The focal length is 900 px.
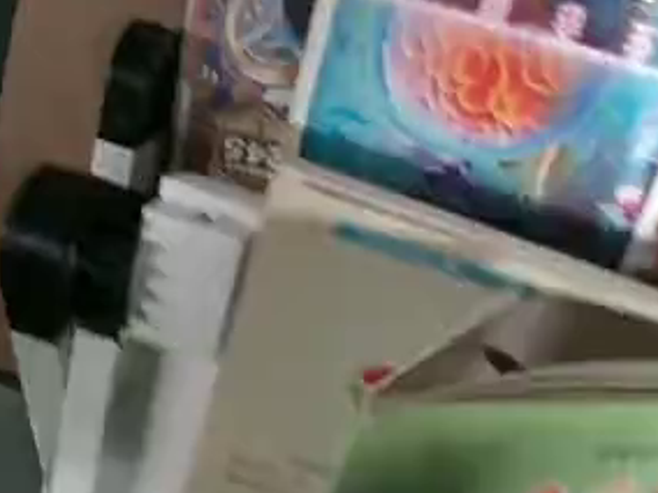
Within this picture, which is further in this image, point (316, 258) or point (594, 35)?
point (594, 35)

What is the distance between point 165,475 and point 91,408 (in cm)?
3.1

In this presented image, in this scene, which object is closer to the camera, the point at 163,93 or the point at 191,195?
the point at 191,195

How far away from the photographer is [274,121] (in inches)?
13.73

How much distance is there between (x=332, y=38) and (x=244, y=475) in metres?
0.143

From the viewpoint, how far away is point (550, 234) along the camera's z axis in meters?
0.338

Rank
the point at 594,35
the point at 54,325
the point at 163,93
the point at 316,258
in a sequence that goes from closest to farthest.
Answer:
1. the point at 316,258
2. the point at 54,325
3. the point at 594,35
4. the point at 163,93

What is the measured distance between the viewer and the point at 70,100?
366mm

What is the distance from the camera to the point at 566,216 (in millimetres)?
335

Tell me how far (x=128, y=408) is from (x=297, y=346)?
5.9 centimetres

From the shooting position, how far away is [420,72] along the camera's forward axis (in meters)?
0.310

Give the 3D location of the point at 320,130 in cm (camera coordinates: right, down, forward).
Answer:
(-0.3, -3.8, 31.3)

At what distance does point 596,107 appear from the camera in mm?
321

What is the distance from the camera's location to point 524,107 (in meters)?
0.320

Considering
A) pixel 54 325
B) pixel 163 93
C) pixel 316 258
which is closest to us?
pixel 316 258

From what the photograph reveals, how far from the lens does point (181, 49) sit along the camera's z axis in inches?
13.65

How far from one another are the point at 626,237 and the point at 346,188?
0.156 m

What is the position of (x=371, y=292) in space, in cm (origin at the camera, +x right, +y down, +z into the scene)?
(1.1, 1.2, 22.6)

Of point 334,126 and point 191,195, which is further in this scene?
point 334,126

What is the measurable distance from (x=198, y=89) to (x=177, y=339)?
0.134 m

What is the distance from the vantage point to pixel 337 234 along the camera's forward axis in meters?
0.222

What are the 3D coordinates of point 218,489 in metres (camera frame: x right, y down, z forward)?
(-0.032, 0.070, 0.254)

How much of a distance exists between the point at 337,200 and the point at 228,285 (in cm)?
4.1
